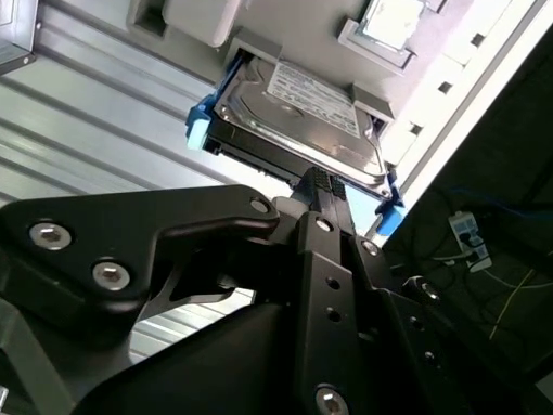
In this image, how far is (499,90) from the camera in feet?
1.104

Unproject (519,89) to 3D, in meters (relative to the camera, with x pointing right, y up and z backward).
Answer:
(0.648, 0.315, -1.120)

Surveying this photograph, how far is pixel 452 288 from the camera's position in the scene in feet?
4.831

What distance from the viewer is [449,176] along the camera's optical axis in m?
1.270

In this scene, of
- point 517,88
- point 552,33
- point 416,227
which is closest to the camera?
point 552,33

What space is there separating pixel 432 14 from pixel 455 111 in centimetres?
8.3

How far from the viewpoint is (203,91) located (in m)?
0.360

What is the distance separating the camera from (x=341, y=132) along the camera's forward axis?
0.248m

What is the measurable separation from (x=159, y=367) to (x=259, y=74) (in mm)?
230

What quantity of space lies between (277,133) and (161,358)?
0.157 metres

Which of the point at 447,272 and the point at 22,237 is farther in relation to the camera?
the point at 447,272

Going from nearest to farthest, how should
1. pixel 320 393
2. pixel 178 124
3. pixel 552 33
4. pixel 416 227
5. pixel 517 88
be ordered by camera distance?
pixel 320 393
pixel 178 124
pixel 552 33
pixel 517 88
pixel 416 227

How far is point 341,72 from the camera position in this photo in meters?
0.332

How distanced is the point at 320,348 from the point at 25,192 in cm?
43.6

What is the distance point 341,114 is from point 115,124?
0.689 ft

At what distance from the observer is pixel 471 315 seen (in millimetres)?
1528

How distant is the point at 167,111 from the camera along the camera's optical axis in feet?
1.217

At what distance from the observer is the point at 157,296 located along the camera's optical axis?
0.309ft

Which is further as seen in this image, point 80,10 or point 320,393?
point 80,10

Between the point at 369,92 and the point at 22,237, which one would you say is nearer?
the point at 22,237

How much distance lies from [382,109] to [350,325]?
0.259m

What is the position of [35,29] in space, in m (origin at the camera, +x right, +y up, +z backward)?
(-0.183, 0.135, -0.337)

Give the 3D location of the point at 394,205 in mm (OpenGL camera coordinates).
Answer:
(60, 1, -215)
